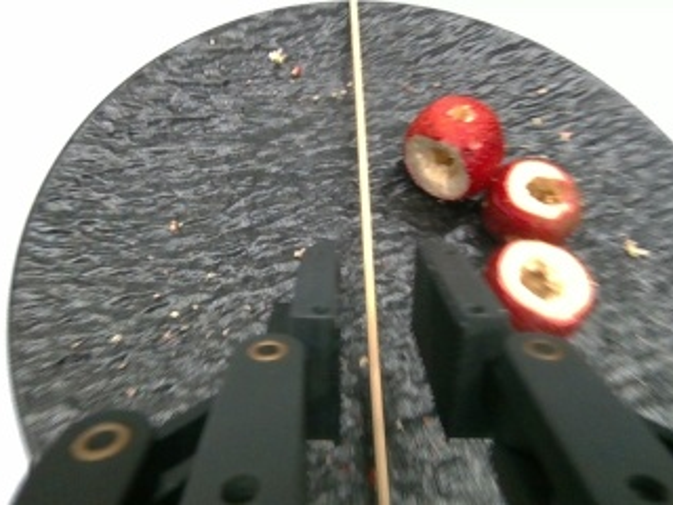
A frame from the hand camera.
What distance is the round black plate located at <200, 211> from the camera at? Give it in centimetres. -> The round black plate located at <200, 211> appears at a camera distance of 13.7cm.
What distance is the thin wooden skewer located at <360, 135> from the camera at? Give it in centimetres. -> From the viewpoint of this photo, the thin wooden skewer located at <360, 135> is 15.5cm away.
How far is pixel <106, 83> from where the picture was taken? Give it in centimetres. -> Pixel <106, 83> is at a depth of 17.5cm.
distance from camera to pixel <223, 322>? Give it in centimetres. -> Seen from the camera, pixel <223, 322> lies at a depth of 12.5cm.
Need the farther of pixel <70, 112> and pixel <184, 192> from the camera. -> In this photo, of pixel <70, 112> and pixel <184, 192>, the more distant one is pixel <70, 112>.
